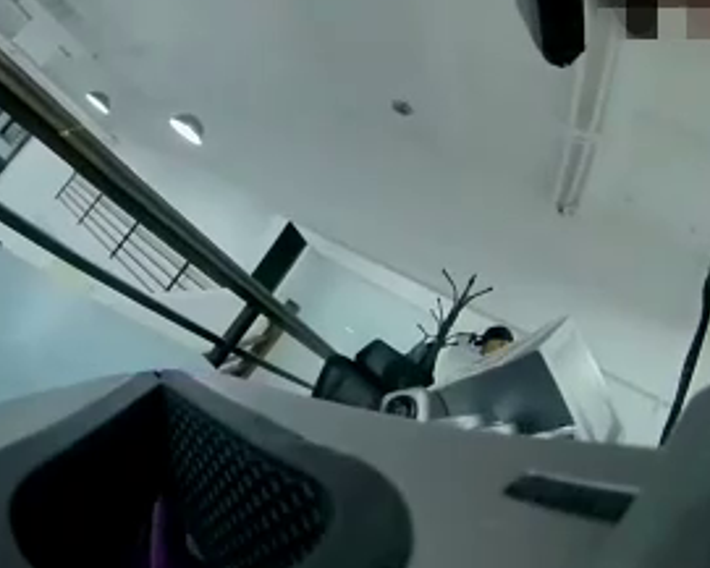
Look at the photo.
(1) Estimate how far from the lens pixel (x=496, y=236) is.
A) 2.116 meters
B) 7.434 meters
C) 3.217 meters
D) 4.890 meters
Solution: D) 4.890 meters
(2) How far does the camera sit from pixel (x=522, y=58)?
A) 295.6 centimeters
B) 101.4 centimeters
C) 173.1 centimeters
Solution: A) 295.6 centimeters
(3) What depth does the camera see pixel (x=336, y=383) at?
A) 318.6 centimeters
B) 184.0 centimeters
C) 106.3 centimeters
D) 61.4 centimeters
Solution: B) 184.0 centimeters
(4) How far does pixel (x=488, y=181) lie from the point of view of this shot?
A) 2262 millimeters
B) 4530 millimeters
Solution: B) 4530 millimeters
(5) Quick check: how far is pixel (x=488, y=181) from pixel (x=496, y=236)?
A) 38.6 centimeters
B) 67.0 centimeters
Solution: B) 67.0 centimeters
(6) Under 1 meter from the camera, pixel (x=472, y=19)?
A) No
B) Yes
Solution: A) No
